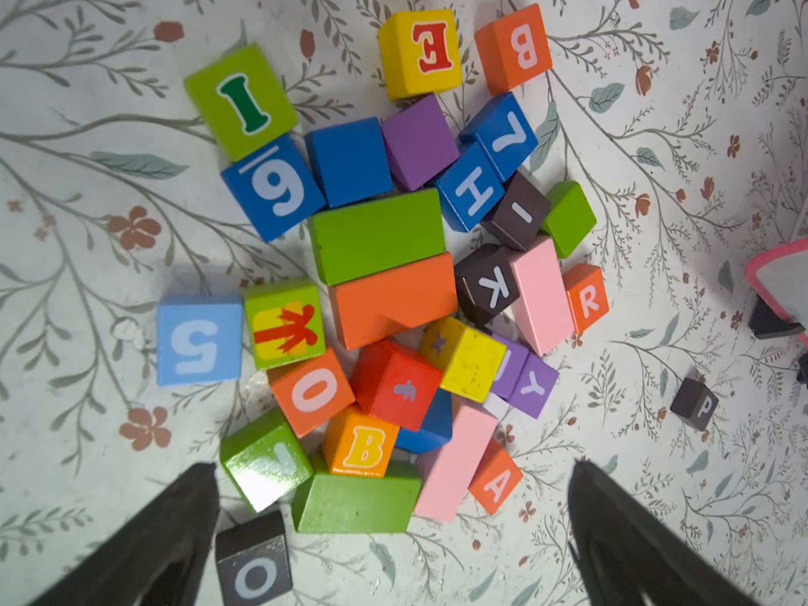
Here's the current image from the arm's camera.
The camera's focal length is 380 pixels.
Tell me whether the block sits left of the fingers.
no
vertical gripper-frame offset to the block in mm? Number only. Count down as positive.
118
